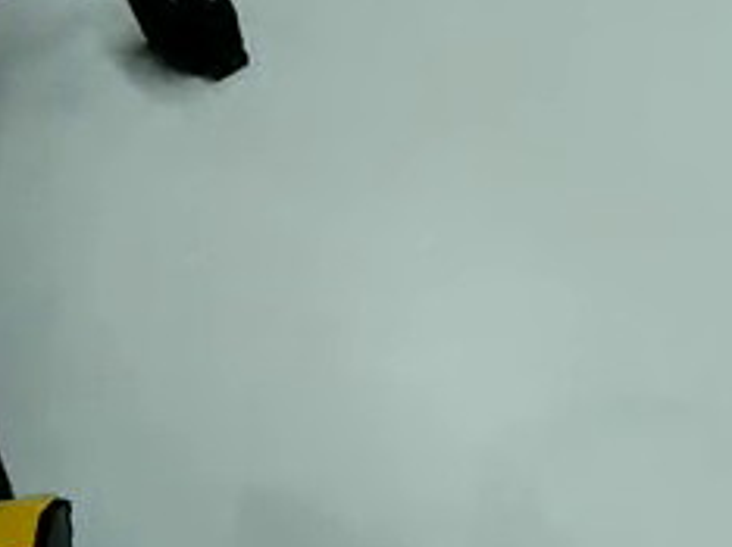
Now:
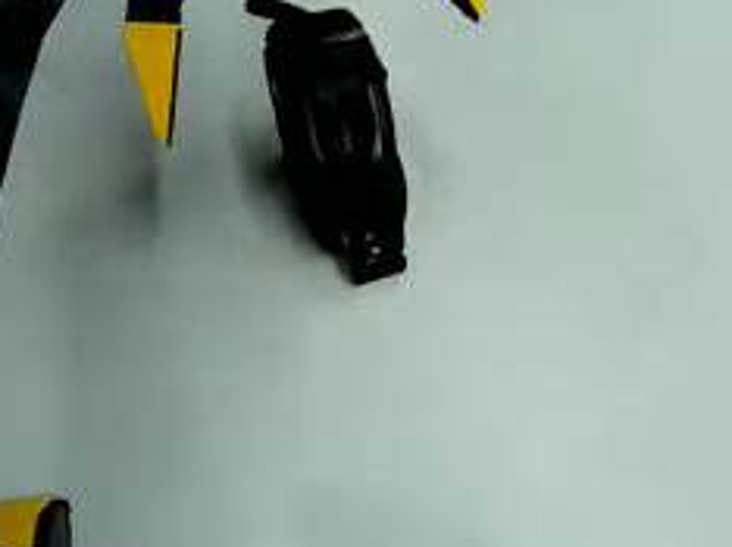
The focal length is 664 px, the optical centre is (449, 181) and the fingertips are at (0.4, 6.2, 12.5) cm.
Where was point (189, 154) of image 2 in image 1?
[71, 69]
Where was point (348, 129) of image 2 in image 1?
out of view
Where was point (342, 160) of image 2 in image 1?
out of view
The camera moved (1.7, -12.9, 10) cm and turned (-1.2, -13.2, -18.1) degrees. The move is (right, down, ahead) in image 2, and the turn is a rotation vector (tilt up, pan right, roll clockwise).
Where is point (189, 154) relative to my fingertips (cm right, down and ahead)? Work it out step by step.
Match in image 1: (71, 69)
Lens distortion: too large to triangulate
Depth by eye ≈ 33.1 cm
Right of the camera ≈ -13.7 cm
Down from the camera ≈ -1.4 cm
From the fingertips = (right, down, depth) - fingertips = (-13.7, -1.4, 33.1) - (0.4, 6.2, 12.5) = (-14.1, -7.6, 20.6) cm
Between the fingers? no
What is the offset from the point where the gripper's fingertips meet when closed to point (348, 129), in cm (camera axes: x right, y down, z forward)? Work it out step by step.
Match in image 1: out of view, so can't triangulate
Depth by eye ≈ 25.8 cm
Right of the camera = (x - centre x) · depth / focal length = (348 - 449) · 25.8 / 664 = -3.9 cm
Down from the camera = (y - centre y) · depth / focal length = (129 - 181) · 25.8 / 664 = -2.0 cm
From the fingertips = (right, down, depth) - fingertips = (-3.9, -2.0, 25.8) - (0.4, 6.2, 12.5) = (-4.3, -8.2, 13.3) cm
Between the fingers? no
